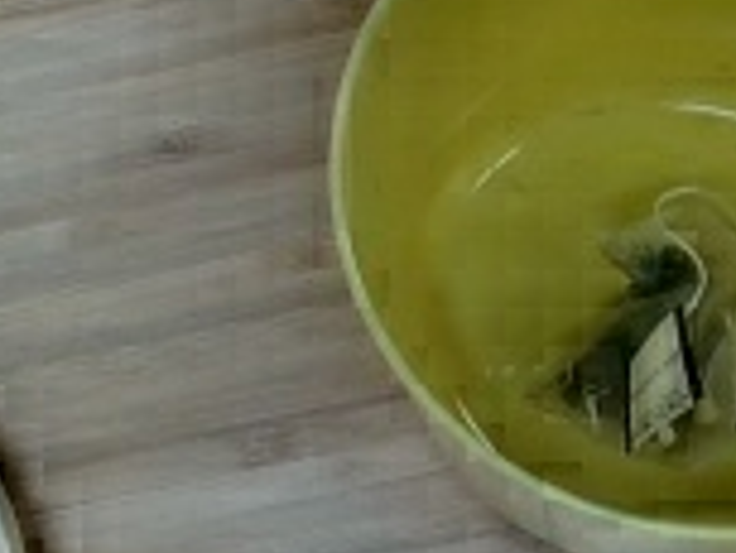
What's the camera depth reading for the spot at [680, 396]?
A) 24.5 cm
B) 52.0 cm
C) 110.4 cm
A) 24.5 cm
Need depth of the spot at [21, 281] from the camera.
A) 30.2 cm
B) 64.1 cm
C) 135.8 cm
A) 30.2 cm
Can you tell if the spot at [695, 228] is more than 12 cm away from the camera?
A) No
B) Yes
B) Yes
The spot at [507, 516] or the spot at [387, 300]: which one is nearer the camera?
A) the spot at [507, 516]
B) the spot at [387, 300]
B) the spot at [387, 300]
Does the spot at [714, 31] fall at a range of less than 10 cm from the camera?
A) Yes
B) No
B) No
